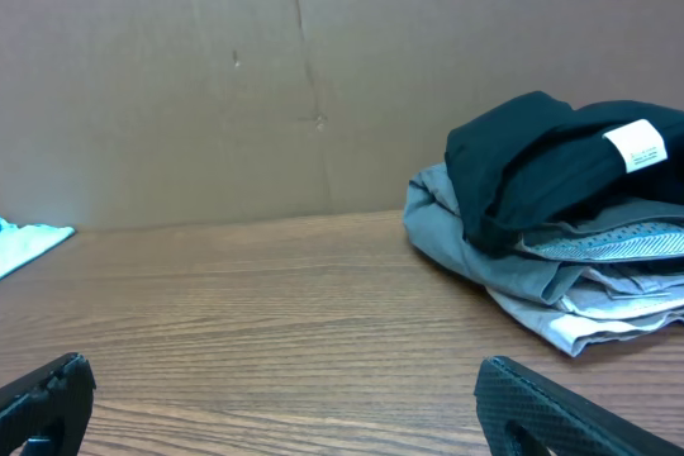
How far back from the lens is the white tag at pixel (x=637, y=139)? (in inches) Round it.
11 inches
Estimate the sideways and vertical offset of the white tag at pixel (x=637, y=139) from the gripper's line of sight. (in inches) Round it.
right: 10 inches, up: 0 inches
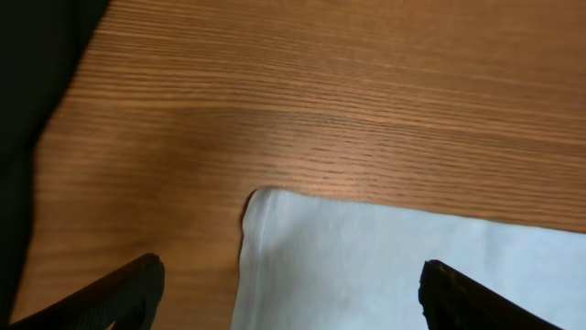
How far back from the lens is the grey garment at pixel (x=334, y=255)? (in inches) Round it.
8 inches
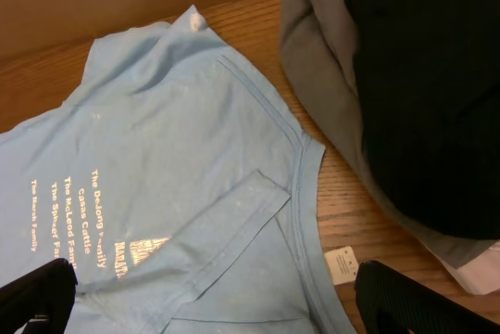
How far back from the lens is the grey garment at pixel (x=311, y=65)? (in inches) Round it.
10 inches
